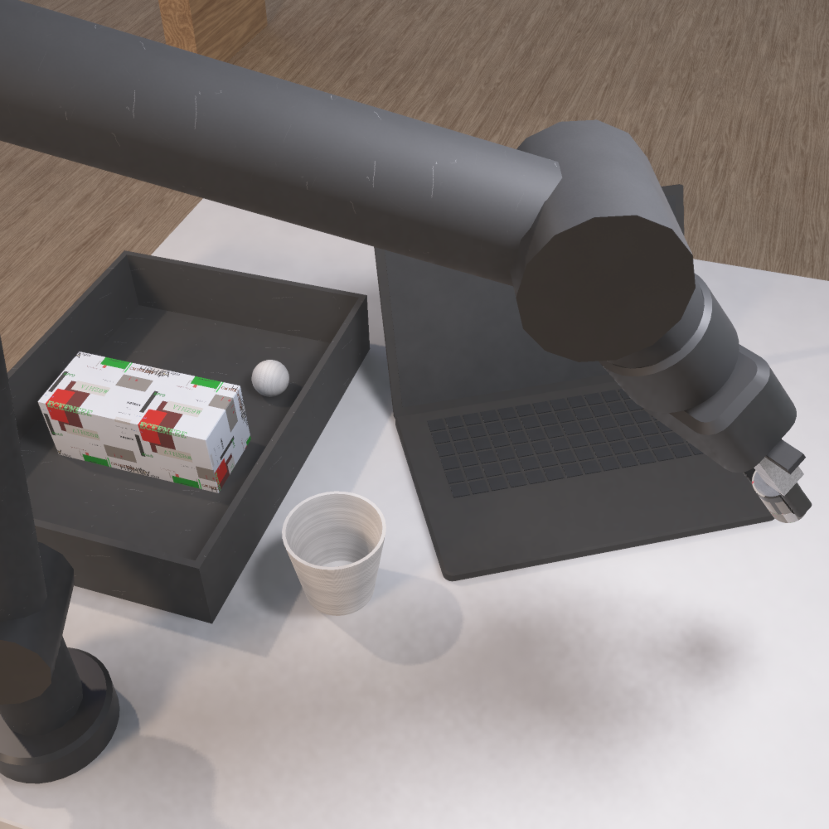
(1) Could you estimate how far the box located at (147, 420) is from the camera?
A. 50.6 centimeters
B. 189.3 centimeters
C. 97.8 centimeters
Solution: C. 97.8 centimeters
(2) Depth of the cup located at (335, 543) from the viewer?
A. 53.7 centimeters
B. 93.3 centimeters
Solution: B. 93.3 centimeters
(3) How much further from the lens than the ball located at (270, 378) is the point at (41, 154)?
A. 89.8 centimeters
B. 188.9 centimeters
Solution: B. 188.9 centimeters
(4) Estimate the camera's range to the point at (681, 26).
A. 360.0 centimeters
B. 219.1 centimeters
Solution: A. 360.0 centimeters
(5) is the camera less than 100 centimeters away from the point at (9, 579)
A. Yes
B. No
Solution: A. Yes
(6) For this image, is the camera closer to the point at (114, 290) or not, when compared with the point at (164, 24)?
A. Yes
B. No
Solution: A. Yes
